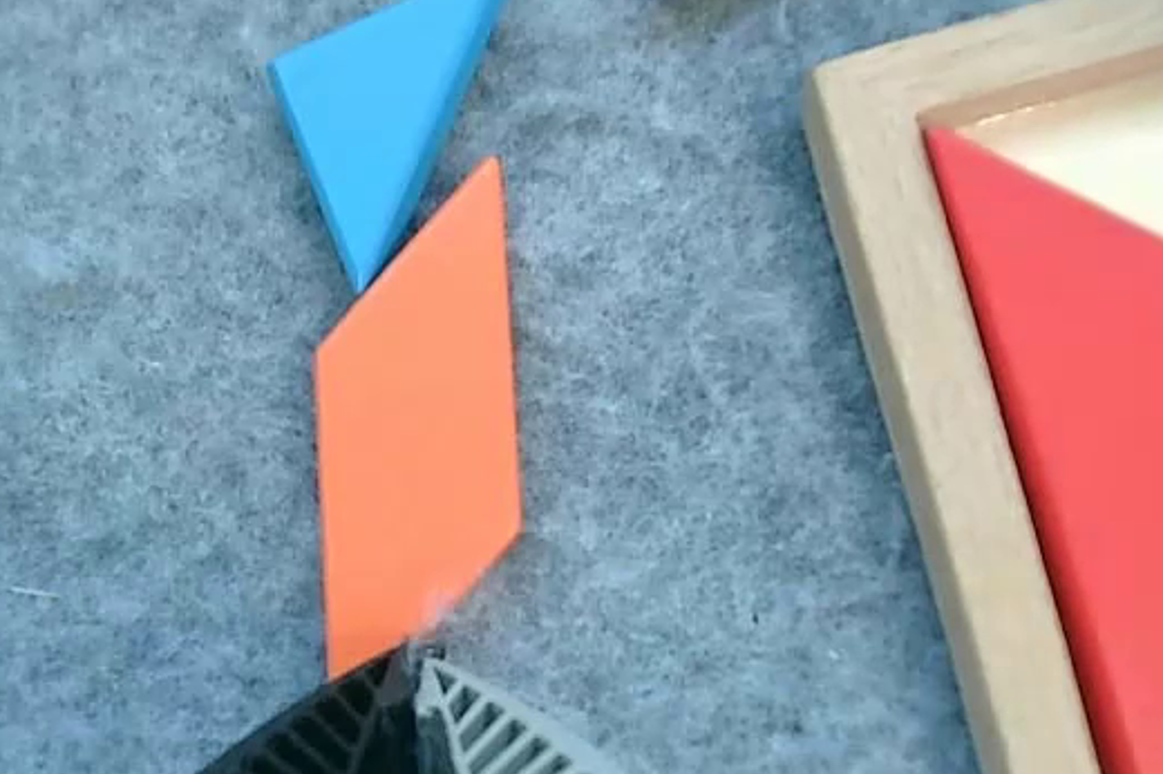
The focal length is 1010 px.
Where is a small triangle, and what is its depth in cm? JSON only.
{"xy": [383, 104], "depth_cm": 12.9}
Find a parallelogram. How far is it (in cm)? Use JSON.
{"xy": [414, 423], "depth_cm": 12.4}
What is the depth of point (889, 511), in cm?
12.7
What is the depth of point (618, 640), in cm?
12.9
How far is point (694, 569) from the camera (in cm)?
12.8
